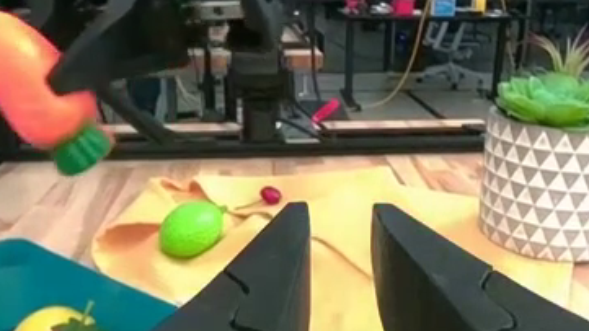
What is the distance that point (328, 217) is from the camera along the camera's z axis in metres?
0.538

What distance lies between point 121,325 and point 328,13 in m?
4.476

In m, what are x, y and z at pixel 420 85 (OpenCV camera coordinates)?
(1.191, -0.762, 5.006)

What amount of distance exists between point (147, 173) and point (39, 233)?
0.184 metres

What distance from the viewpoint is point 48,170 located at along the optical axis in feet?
2.343

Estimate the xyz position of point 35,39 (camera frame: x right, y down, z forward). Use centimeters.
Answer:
(-12.1, -5.9, 24.5)

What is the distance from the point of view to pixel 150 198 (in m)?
0.584

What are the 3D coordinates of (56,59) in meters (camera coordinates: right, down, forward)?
(-0.113, -0.050, 0.251)

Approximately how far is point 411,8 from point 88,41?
4436 millimetres

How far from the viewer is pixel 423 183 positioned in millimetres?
681

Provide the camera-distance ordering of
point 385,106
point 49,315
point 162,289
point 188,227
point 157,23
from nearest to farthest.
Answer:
1. point 157,23
2. point 49,315
3. point 162,289
4. point 188,227
5. point 385,106

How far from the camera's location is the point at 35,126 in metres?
0.248

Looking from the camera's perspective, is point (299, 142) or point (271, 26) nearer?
point (271, 26)

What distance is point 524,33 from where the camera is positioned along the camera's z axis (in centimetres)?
463.0

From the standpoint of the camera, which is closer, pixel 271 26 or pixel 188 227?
pixel 271 26

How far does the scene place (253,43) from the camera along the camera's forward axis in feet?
0.966

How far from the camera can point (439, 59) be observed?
4871mm

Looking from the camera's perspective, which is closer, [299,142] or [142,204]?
[142,204]

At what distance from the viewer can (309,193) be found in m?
0.604

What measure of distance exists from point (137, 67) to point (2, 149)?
1.829 ft

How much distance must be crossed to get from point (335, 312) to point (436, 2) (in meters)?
4.365

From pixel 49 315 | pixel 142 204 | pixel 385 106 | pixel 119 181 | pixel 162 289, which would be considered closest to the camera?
pixel 49 315
